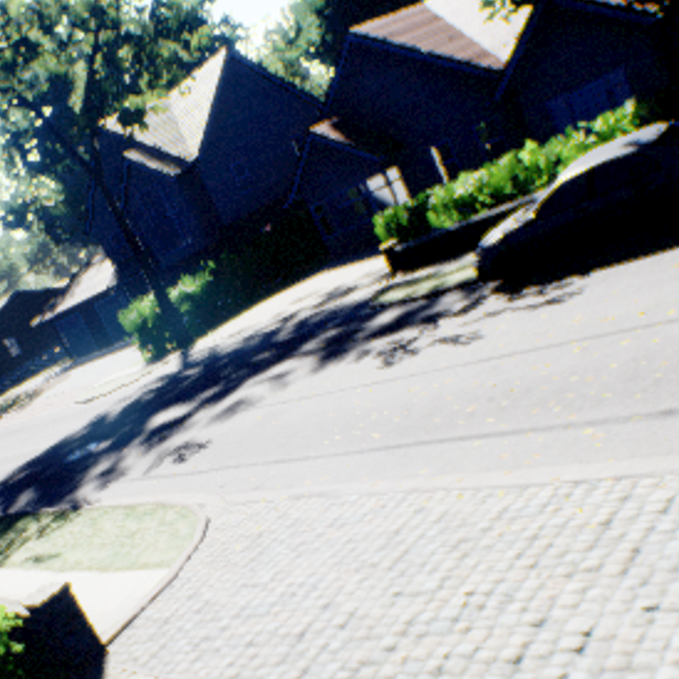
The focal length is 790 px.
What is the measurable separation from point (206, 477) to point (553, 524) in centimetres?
723

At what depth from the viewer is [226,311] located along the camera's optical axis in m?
35.4

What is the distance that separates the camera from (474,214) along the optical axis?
22.1 m

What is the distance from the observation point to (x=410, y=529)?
8051 millimetres

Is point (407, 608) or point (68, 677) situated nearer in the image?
point (407, 608)

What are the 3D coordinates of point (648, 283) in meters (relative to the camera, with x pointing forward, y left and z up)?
(12.82, -4.36, 0.69)

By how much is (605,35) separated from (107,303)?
32133mm

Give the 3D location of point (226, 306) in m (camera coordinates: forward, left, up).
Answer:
(35.38, 5.16, 1.36)

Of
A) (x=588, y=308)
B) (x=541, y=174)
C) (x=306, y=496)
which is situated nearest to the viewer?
(x=306, y=496)

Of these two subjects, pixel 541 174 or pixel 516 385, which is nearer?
pixel 516 385

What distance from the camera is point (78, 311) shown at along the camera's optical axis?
51.4 meters

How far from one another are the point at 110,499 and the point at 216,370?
863 cm

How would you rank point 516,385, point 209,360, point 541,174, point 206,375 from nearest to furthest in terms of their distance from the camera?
point 516,385, point 541,174, point 206,375, point 209,360

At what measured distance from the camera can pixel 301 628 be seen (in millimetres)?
7012

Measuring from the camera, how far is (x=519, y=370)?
11458 mm

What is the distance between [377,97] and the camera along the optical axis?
110ft

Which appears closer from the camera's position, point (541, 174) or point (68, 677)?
point (68, 677)

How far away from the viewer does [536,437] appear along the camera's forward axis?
9.05 metres

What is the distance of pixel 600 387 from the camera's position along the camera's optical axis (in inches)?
381

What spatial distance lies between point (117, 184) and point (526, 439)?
3899 cm

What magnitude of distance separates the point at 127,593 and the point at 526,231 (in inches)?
404

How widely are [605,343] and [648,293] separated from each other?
67.4 inches

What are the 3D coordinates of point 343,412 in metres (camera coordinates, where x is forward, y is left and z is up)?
(13.16, 0.01, -1.25)
